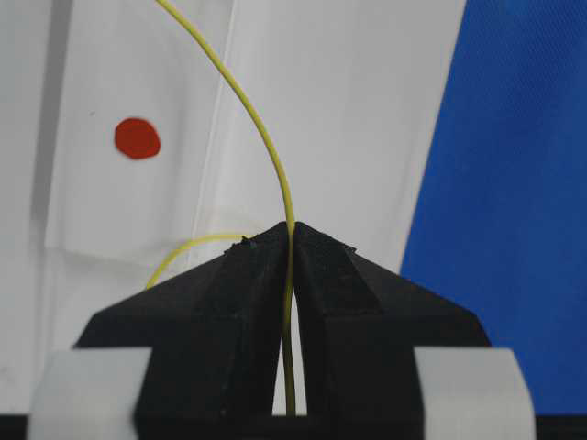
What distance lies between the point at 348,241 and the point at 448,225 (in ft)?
0.14

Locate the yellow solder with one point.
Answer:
[269, 146]

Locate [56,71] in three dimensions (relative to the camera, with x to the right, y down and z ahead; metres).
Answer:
(-0.086, -0.055, 0.222)

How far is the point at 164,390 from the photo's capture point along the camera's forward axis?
2.52 inches

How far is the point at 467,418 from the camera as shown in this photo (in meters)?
0.06

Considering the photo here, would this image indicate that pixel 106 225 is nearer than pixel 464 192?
Yes

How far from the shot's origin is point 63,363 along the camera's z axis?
0.224 ft

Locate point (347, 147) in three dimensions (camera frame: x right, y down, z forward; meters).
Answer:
(0.026, -0.028, 0.238)

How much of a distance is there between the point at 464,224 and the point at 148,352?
204mm

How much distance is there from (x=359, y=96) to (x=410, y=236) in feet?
0.21

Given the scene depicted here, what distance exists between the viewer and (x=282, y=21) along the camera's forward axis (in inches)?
8.74

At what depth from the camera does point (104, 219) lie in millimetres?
219

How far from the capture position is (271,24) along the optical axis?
222 mm

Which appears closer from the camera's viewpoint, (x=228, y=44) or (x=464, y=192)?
(x=228, y=44)

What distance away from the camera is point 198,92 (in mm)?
209

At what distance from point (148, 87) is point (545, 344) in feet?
0.68

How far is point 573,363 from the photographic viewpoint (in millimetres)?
271
